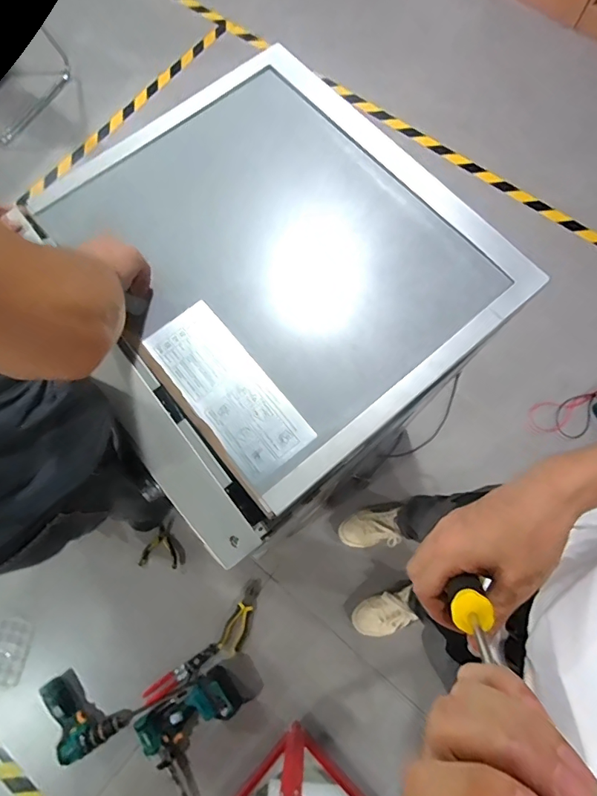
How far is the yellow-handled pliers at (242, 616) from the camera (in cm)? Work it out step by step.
Edges: (260, 578), (228, 653)
Physical size across the view ≈ 23.2 cm
Size in pixels = √((260 - 228)² + (653 - 578)²) = 82 px
Focal length ≈ 440 px
Depth = focal length × physical size / size in pixels = 440 × 23.2 / 82 = 124.5 cm
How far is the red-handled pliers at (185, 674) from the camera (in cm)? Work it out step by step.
Edges: (143, 701), (219, 648)
Physical size across the view ≈ 24.3 cm
Size in pixels = √((219 - 143)² + (701 - 648)²) = 93 px
Depth = focal length × physical size / size in pixels = 440 × 24.3 / 93 = 115.0 cm
